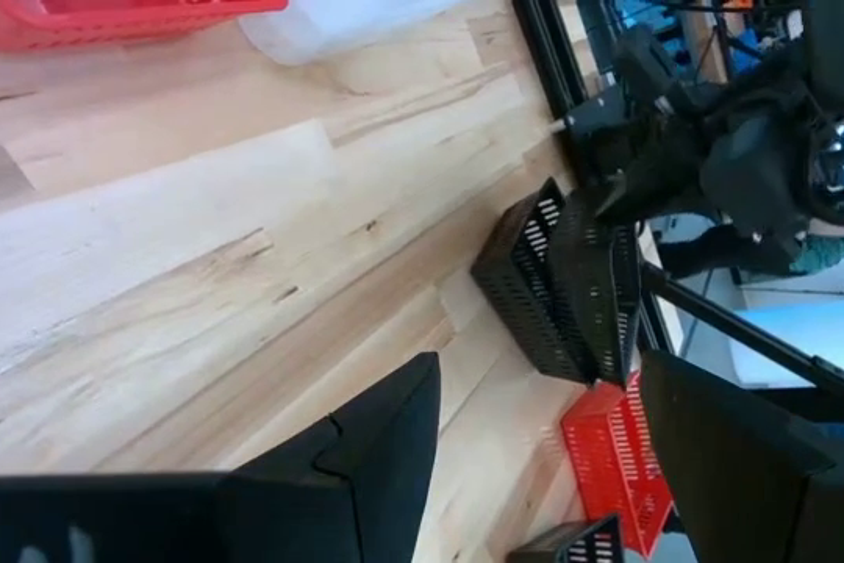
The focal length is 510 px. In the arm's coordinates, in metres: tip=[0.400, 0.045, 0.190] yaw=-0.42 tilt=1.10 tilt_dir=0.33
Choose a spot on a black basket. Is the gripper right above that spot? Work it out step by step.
Black basket: pixel (568, 538)
Where the gripper would land: (146, 410)
Error right in the image ~ 0.317 m
Error up in the image ~ -0.087 m
Image right, in the arm's axes = (cos(yaw), sin(yaw)) = (cos(-0.42), sin(-0.42)) = (0.913, -0.408)
Image up, in the arm's axes = (-sin(yaw), cos(yaw)) = (0.408, 0.913)
Move = error right * image right + error up * image up = 0.317 * (0.913, -0.408) + (-0.087) * (0.408, 0.913) = (0.254, -0.209) m
Goal = tip + move = (0.400, 0.045) + (0.254, -0.209) = (0.654, -0.164) m
Distance to move = sqrt(0.254**2 + (-0.209)**2) = 0.329 m
Lined up (within 0.02 m)? 0.329 >= 0.02, so no
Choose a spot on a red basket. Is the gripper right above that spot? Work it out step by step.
Red basket: pixel (619, 476)
Where the gripper would land: (146, 410)
Error right in the image ~ 0.385 m
Error up in the image ~ -0.040 m
Image right, in the arm's axes = (cos(yaw), sin(yaw)) = (cos(-0.42), sin(-0.42)) = (0.913, -0.408)
Image up, in the arm's axes = (-sin(yaw), cos(yaw)) = (0.408, 0.913)
Move = error right * image right + error up * image up = 0.385 * (0.913, -0.408) + (-0.040) * (0.408, 0.913) = (0.335, -0.194) m
Goal = tip + move = (0.400, 0.045) + (0.335, -0.194) = (0.735, -0.149) m
Distance to move = sqrt(0.335**2 + (-0.194)**2) = 0.387 m
Lined up (within 0.02 m)? 0.387 >= 0.02, so no
